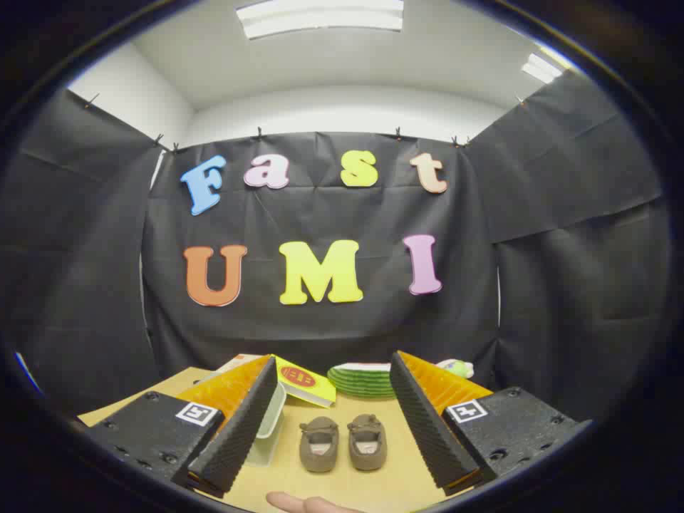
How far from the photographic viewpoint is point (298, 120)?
1470 millimetres

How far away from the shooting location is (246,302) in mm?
939

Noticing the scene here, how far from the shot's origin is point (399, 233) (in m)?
1.044

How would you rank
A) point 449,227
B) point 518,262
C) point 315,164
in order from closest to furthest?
point 518,262 < point 449,227 < point 315,164

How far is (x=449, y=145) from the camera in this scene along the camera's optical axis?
117.3 centimetres

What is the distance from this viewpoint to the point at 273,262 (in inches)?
39.35

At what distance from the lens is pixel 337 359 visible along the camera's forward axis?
89.7 cm

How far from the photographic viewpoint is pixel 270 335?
904 mm

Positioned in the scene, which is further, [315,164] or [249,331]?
[315,164]

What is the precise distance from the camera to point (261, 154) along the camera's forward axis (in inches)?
45.71

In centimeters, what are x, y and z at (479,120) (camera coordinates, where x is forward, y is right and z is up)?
(155.8, 141.4, 157.3)

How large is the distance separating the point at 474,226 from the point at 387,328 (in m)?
0.716

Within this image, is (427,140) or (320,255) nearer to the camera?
(320,255)

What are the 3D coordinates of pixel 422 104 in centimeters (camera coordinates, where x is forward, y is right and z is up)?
(158.0, 78.6, 164.0)

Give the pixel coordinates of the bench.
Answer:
(381, 484)

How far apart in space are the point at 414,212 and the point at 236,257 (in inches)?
34.80

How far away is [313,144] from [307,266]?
819 mm

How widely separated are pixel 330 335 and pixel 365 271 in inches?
13.97
